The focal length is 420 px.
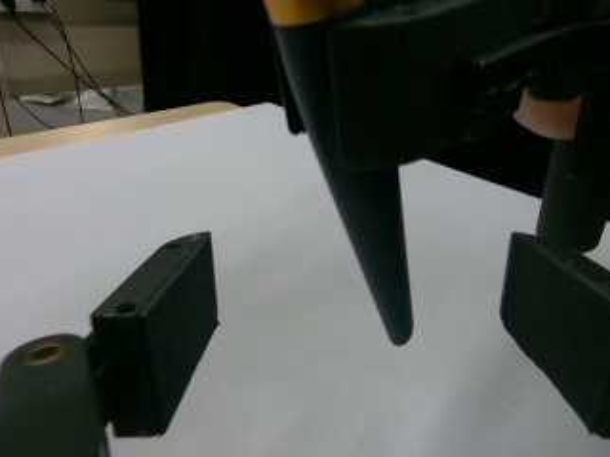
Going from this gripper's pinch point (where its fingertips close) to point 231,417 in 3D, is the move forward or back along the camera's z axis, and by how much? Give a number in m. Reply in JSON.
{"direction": "forward", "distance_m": 0.082}

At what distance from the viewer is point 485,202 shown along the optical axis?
0.425 metres

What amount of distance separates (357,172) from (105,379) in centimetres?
5.4

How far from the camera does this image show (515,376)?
0.233 m

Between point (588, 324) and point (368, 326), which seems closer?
point (588, 324)

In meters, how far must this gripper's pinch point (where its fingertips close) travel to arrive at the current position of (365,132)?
0.054

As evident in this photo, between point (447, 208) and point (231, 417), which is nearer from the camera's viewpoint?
point (231, 417)

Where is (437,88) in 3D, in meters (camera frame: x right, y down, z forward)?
(0.020, -0.022, 0.063)

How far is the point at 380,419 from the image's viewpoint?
201 mm

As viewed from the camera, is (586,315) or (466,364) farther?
(466,364)

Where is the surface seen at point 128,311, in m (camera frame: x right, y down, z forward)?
(-0.030, 0.014, 0.071)

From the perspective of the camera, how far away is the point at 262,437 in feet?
0.617

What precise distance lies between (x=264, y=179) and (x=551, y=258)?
333mm

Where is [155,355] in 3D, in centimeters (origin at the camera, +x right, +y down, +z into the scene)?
(-2.5, 2.1, 7.1)

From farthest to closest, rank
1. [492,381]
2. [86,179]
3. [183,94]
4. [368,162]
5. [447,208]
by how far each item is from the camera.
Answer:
1. [183,94]
2. [447,208]
3. [86,179]
4. [492,381]
5. [368,162]

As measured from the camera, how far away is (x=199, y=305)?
9.0 cm

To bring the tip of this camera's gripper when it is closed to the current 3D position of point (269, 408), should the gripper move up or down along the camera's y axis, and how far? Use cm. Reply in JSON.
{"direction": "down", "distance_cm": 7.9}

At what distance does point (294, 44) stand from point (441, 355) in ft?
0.718

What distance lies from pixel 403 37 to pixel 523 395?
23.1cm

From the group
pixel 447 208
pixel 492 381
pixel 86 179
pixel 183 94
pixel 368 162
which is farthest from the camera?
pixel 183 94

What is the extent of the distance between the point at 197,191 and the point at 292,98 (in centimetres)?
29.7

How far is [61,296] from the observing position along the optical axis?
24.7 centimetres

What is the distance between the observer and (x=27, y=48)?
4.137ft

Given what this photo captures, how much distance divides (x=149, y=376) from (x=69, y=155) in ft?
1.257

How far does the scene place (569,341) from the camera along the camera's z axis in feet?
0.249

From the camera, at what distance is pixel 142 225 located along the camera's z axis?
314mm

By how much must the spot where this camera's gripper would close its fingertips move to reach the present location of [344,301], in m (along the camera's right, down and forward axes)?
(0.010, 0.040, 0.156)
